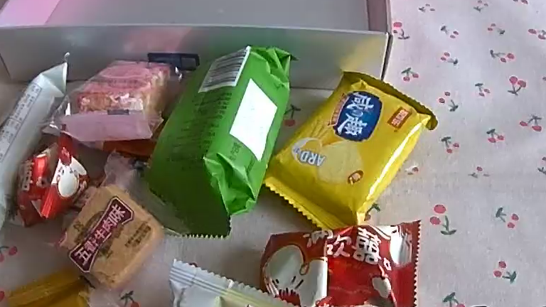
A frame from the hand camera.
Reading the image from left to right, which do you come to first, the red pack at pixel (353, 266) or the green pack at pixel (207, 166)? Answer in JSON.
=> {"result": "the green pack"}
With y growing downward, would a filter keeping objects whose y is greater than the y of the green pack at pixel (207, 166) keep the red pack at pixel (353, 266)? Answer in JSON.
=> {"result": "yes"}
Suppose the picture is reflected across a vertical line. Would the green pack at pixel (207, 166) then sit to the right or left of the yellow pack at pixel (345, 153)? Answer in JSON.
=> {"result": "right"}
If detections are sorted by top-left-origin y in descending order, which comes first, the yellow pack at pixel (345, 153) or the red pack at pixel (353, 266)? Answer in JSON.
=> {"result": "the red pack"}
